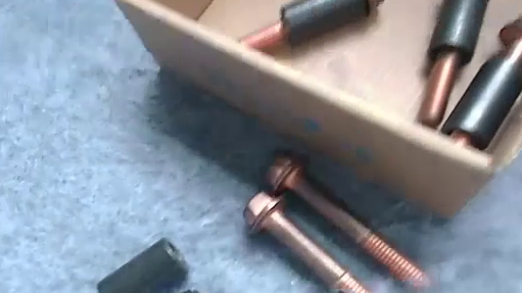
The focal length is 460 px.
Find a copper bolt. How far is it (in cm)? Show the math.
Pixel: (285, 175)
Edges: (271, 166), (426, 275)
Size in the image = sqrt((426 - 271)**2 + (275 - 166)**2) = 189 px
True size ~ 7.1 cm
Distance from the camera = focal length * true size / size in the image = 460 * 7.1 / 189 = 17.3 cm
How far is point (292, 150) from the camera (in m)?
0.20
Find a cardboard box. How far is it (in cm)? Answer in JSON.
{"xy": [190, 8], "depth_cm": 22.0}
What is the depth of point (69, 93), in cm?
23.4
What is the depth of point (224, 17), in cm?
22.6
